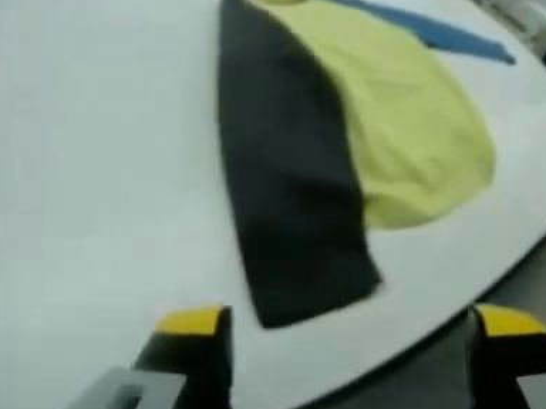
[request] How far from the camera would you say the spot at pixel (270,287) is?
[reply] 188 mm
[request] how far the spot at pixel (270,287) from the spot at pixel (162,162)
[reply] 130 mm
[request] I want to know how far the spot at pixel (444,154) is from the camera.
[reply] 254 mm
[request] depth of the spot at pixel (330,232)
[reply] 206 mm
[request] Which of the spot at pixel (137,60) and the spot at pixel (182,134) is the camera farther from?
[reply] The spot at pixel (137,60)
